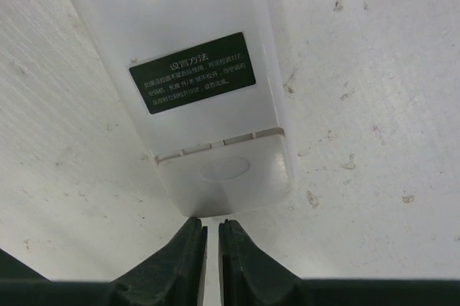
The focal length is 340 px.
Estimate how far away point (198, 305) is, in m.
0.126
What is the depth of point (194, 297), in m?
0.110
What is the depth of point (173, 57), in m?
0.104
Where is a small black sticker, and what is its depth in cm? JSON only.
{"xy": [207, 70], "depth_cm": 10.7}
